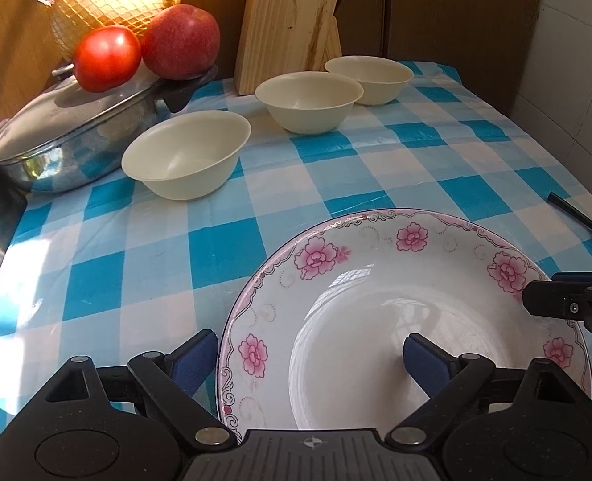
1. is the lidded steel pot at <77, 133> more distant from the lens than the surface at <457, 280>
Yes
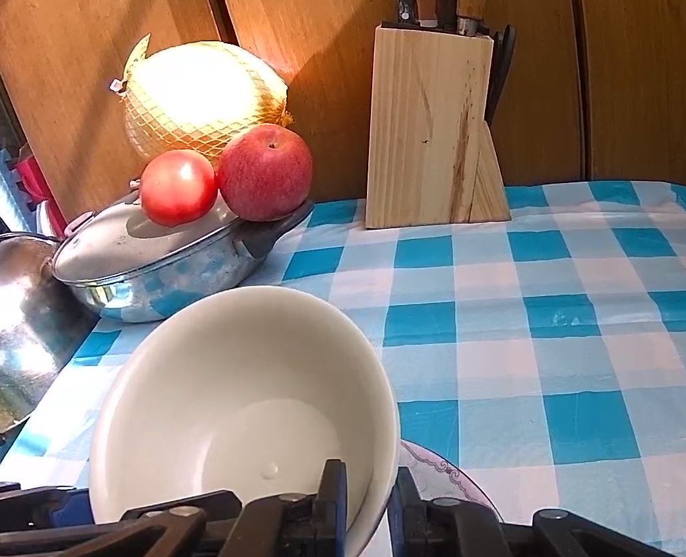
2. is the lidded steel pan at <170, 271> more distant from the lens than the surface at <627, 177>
No
